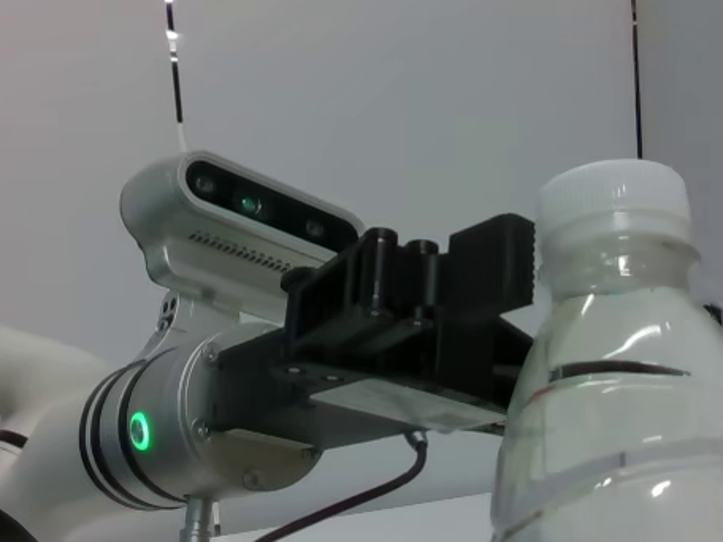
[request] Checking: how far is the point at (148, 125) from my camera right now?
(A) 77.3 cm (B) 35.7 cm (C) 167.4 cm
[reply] (A)
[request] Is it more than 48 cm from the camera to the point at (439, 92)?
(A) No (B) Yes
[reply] (B)
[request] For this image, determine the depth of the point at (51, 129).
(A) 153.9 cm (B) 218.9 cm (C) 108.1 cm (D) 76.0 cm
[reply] (D)
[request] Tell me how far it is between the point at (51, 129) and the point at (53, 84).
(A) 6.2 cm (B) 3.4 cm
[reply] (B)
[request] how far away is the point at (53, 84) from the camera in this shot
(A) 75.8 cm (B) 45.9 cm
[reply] (A)
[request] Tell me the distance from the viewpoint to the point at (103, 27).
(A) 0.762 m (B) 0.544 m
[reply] (A)
